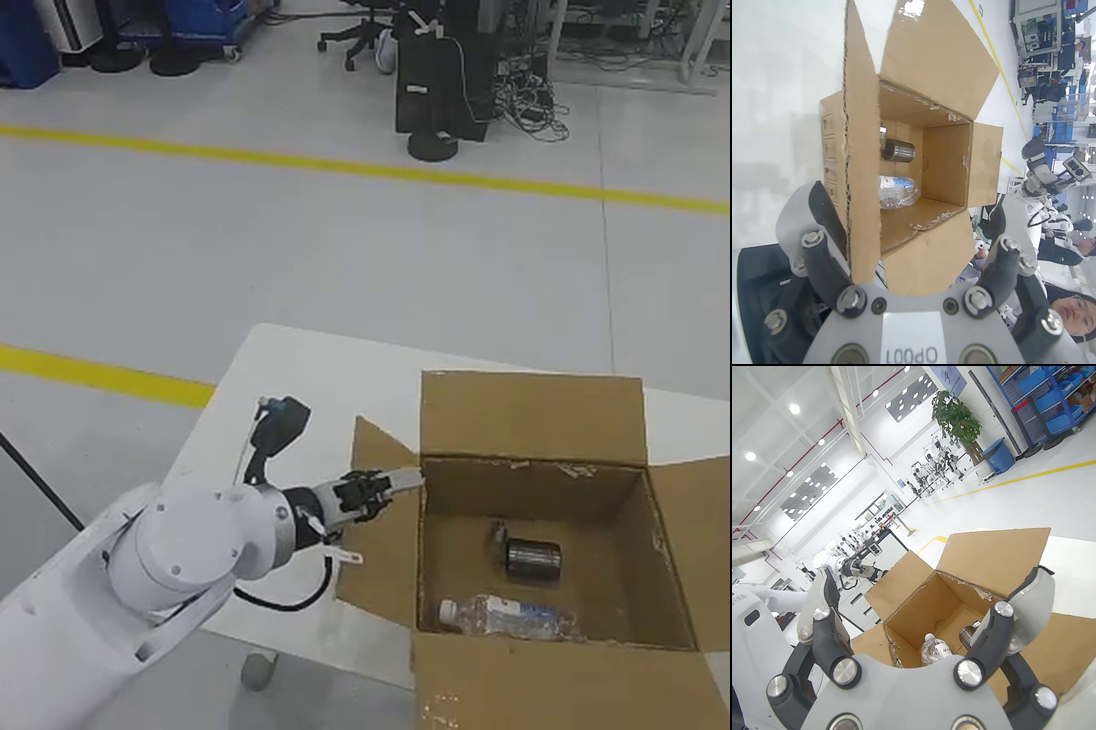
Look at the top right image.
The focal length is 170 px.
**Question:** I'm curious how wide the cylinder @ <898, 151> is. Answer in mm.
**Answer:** ~49 millimeters.

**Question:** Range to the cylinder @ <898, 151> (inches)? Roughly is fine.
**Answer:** ~16 inches.

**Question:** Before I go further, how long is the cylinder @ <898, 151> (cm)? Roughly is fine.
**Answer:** ~8 centimeters.

